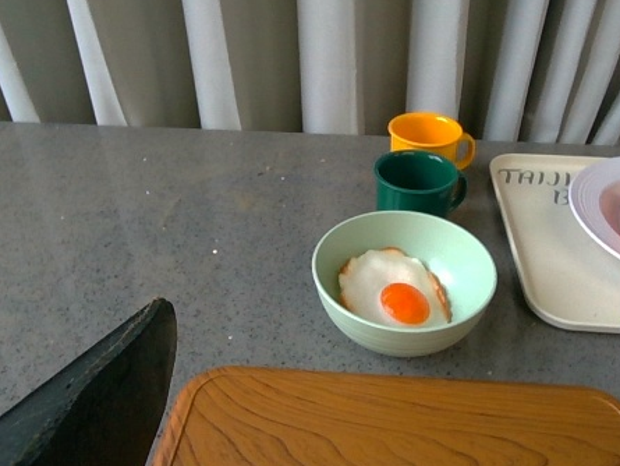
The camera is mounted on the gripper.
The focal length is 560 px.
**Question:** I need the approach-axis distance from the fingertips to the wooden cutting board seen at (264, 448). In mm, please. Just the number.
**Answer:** 131

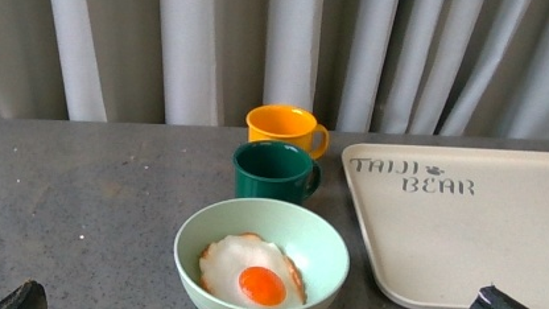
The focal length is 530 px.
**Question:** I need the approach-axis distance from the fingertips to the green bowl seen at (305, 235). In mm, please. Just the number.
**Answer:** 285

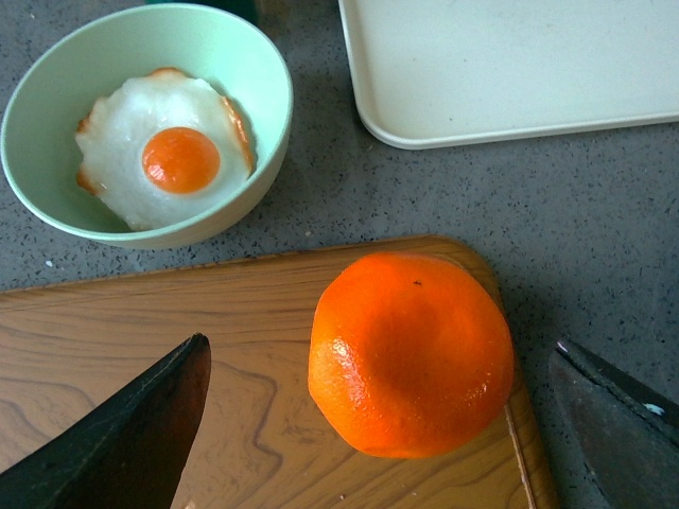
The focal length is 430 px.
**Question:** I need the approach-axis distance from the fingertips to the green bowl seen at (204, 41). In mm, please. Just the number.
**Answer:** 177

